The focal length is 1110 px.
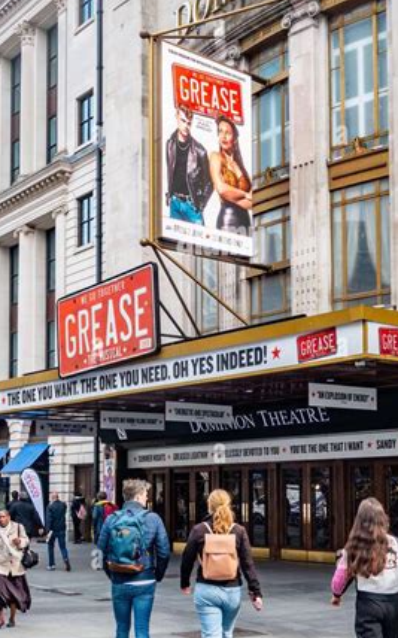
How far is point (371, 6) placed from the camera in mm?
24016

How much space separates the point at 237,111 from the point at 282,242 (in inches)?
164

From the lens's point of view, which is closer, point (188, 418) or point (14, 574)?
point (14, 574)

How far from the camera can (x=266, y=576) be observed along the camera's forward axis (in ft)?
68.7

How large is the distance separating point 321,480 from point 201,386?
3894 mm

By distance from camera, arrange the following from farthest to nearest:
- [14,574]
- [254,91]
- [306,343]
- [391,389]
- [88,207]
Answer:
[88,207]
[254,91]
[391,389]
[306,343]
[14,574]

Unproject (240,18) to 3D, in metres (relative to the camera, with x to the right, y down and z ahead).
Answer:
(1.04, -7.52, 27.42)

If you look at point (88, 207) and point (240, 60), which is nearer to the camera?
point (240, 60)

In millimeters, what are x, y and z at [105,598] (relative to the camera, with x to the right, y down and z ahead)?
(-1504, 4480, 17936)

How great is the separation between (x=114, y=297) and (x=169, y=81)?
5.05 m

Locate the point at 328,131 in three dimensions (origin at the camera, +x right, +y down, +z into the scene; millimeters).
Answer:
(2925, -4221, 24752)

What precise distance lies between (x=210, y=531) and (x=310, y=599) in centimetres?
829

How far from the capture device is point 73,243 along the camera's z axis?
38.0 m

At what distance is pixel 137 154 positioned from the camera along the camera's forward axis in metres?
32.5

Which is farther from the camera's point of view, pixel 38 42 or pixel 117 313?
pixel 38 42

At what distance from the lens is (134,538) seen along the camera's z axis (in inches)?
367

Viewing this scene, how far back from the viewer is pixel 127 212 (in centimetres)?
3302

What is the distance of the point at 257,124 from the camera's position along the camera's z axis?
27510 mm

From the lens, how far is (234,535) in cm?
932

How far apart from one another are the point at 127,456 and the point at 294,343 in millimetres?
14522

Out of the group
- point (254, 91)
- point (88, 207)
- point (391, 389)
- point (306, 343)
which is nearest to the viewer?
point (306, 343)

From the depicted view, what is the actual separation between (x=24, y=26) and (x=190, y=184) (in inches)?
924

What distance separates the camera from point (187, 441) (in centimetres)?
2837
